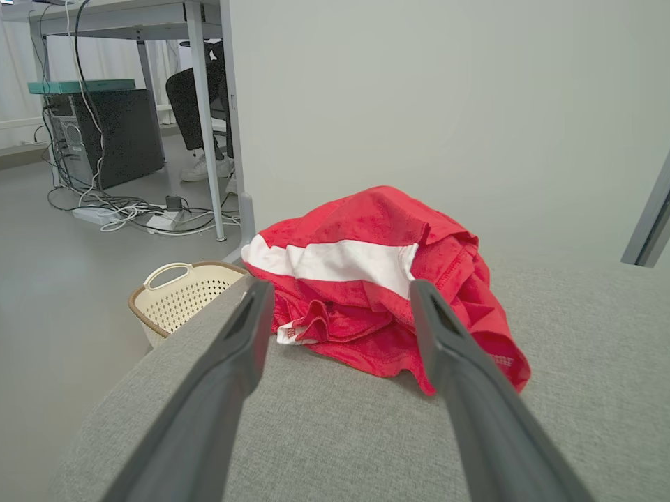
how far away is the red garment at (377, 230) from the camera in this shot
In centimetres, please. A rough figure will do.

In camera coordinates, the red garment at (377, 230) has a depth of 27 centimetres.

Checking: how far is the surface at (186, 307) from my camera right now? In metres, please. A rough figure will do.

The surface at (186, 307) sits 0.81 metres from the camera.

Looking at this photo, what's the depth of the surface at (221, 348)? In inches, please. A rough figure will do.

The surface at (221, 348) appears at a camera distance of 3 inches.

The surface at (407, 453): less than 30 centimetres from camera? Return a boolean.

True

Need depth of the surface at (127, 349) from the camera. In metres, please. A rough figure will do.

From where the picture was taken, the surface at (127, 349) is about 0.82 metres away.

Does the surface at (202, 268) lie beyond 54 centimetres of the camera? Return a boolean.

True

